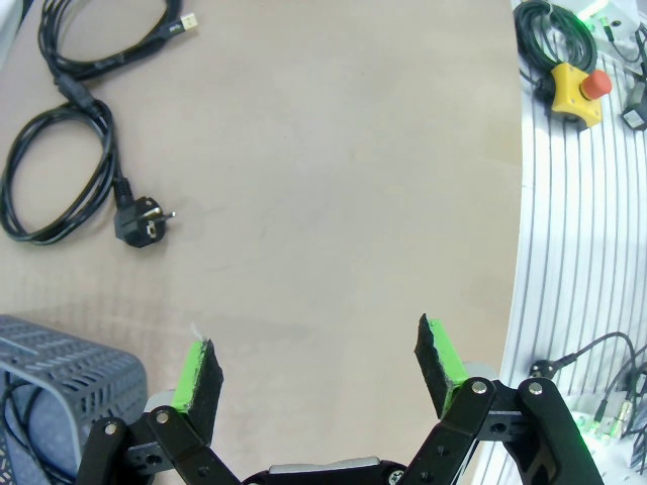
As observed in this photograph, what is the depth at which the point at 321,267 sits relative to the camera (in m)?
0.29

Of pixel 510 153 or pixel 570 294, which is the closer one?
pixel 510 153

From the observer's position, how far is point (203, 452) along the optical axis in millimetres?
76

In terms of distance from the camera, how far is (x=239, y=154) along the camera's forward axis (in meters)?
0.29

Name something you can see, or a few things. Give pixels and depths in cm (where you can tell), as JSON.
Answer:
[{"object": "plug cable", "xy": [70, 189]}, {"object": "red emergency button", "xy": [576, 85], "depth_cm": 39.8}]

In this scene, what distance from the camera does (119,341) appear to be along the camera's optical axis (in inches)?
11.03

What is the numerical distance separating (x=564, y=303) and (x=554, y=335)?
0.158ft

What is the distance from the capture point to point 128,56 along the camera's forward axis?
0.909 feet

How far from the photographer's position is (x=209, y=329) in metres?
0.28

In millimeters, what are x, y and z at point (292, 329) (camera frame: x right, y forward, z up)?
(-25, 286, -65)

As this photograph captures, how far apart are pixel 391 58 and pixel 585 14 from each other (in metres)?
0.47

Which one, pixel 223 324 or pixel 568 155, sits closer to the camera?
pixel 223 324

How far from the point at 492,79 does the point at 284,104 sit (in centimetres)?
20.0

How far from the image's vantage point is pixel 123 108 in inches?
11.36

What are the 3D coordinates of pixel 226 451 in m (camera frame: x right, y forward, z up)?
(-0.085, 0.279, -0.177)

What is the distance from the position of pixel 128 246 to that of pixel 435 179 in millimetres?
266

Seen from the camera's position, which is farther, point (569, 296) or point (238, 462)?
point (569, 296)

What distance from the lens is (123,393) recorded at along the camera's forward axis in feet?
0.77
